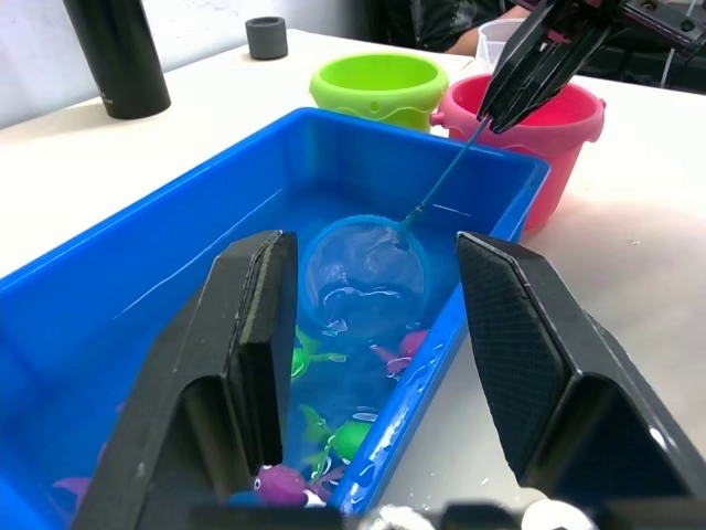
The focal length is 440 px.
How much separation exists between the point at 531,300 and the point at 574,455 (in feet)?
0.075

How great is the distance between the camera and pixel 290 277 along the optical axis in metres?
0.077

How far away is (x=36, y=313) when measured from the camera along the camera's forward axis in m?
0.221

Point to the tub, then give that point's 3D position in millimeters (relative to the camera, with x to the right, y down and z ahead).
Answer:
[166,277], at (-120, 10, 278)

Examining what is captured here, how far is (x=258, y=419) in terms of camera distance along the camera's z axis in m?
0.063

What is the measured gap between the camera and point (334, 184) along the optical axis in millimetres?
365

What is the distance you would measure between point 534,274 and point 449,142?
24.4 cm

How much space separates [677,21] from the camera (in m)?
0.186

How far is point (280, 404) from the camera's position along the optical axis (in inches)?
2.57

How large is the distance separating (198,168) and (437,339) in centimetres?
19.8

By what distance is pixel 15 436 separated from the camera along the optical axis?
0.202 m

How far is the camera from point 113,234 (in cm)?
24.4

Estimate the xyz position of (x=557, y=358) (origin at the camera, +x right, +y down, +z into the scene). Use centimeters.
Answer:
(2.8, 1.3, 5.8)

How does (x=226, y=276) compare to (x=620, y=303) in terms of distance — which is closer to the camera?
(x=226, y=276)

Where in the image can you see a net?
(366,271)

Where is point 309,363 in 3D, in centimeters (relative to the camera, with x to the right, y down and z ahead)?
(-2.2, 5.2, 22.2)

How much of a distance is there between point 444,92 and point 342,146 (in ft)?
0.329

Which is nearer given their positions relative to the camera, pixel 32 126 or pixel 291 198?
pixel 291 198
